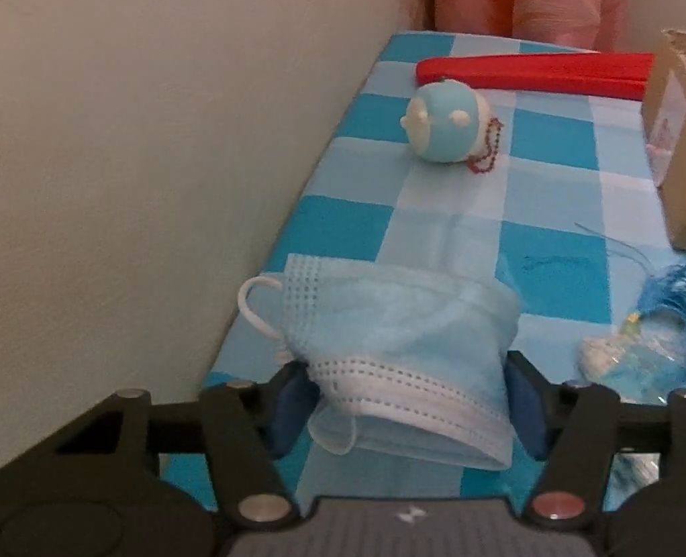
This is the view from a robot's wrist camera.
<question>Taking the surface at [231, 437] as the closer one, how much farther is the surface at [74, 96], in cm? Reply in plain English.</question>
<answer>by 3.1 cm</answer>
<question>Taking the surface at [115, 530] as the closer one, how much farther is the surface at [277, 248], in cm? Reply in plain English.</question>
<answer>by 19.4 cm</answer>
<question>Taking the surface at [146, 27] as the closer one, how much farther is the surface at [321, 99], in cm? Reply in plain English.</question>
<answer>by 15.2 cm</answer>
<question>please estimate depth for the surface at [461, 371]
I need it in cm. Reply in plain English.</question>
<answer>Estimated at 12.5 cm.</answer>
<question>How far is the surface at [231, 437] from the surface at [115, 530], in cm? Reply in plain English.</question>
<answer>I get 3.0 cm.</answer>
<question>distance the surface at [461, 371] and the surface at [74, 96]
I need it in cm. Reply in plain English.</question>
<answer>About 12.5 cm, straight-line.</answer>
